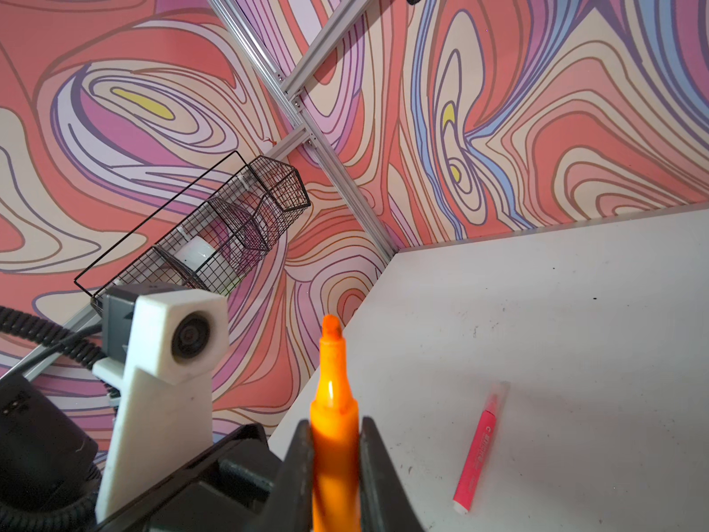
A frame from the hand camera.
### the depth at the pale-ended pink pen at (478, 455)? Use a full sentence.
Seen from the camera, the pale-ended pink pen at (478, 455) lies at a depth of 33.1 cm.

### Is the spot at pixel (123, 33) or the spot at pixel (404, 472) the nearer one? Use a full sentence.
Of the spot at pixel (404, 472) and the spot at pixel (123, 33), the one nearer the lens is the spot at pixel (404, 472).

### Could you estimate how far the spot at pixel (365, 87) is from the camera? Use a full sentence.
The spot at pixel (365, 87) has a depth from the camera of 59.2 cm.

### At what distance from the camera does the spot at pixel (683, 278) appear? Use a full sentence.
The estimated depth of the spot at pixel (683, 278) from the camera is 35.1 cm.

### what is the distance from camera to the spot at pixel (279, 290) minus the distance to the spot at pixel (193, 163)
Use a full sentence.
How much farther the spot at pixel (279, 290) is than the spot at pixel (193, 163) from the camera: 10.0 cm.

